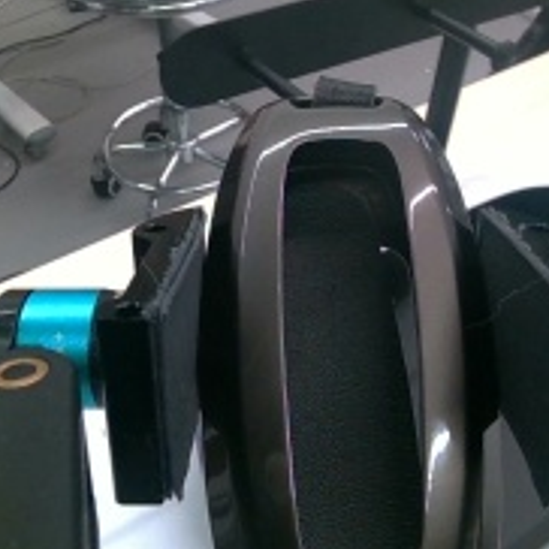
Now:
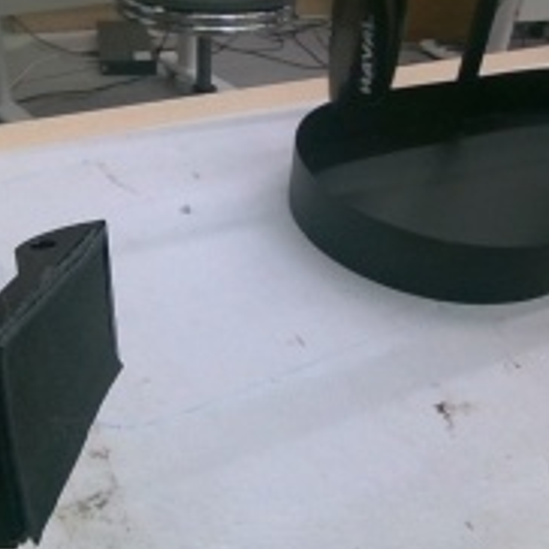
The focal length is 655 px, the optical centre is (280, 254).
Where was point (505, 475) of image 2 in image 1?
out of view
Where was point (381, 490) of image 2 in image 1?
out of view
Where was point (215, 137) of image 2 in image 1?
hidden
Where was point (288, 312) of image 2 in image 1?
out of view
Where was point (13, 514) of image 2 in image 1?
on the gripper
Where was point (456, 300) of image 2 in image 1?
out of view
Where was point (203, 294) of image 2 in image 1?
out of view
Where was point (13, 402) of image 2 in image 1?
on the gripper
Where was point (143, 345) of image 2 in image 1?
out of view
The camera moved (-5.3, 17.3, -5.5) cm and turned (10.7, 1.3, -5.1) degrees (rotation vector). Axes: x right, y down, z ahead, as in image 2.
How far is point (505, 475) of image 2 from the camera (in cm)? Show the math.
In image 1: out of view, so can't triangulate
Depth by eye ≈ 20.6 cm
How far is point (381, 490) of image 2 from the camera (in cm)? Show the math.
In image 1: out of view, so can't triangulate
Depth by eye ≈ 19.8 cm
